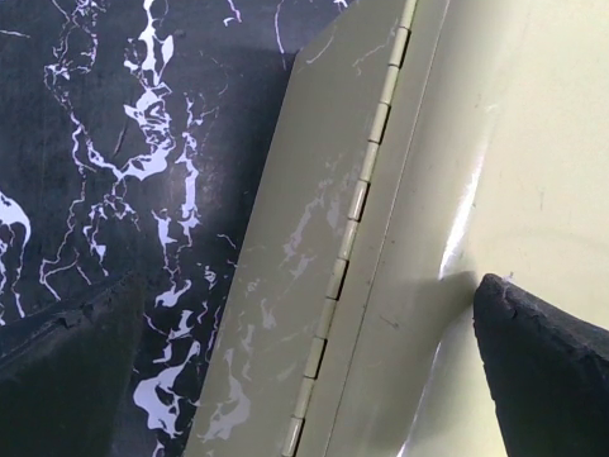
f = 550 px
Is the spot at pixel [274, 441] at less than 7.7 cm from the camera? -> no
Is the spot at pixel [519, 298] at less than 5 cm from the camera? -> no
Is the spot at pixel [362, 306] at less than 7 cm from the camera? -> no
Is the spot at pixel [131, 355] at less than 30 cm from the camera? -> yes
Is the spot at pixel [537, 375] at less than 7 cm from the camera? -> no
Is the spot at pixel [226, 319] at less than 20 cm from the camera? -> no
